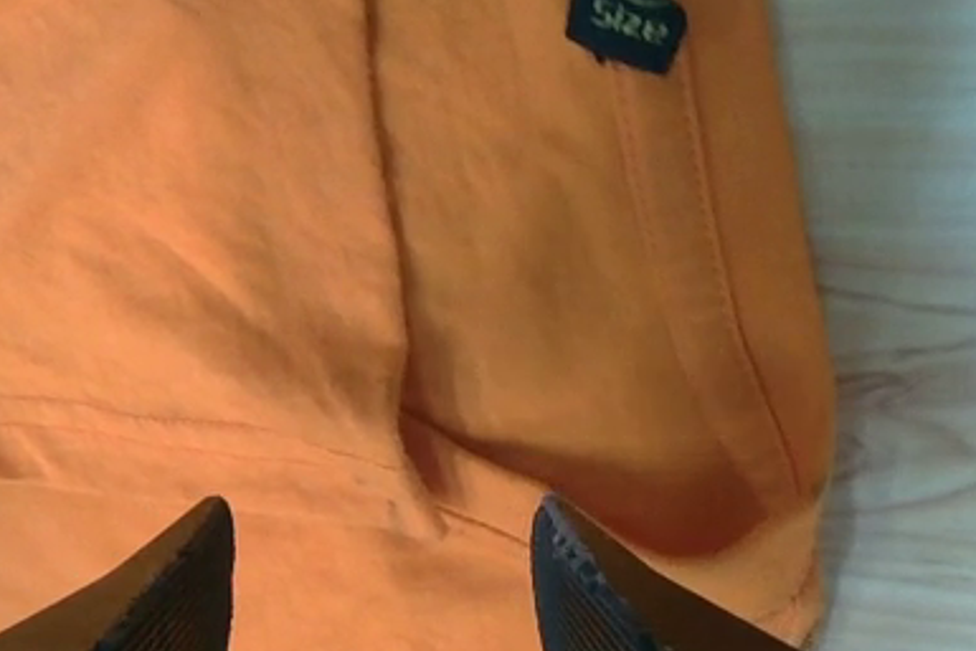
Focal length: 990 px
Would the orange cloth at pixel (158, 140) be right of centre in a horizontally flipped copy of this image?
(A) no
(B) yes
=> (B) yes
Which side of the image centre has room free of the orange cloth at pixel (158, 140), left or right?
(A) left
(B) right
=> (B) right
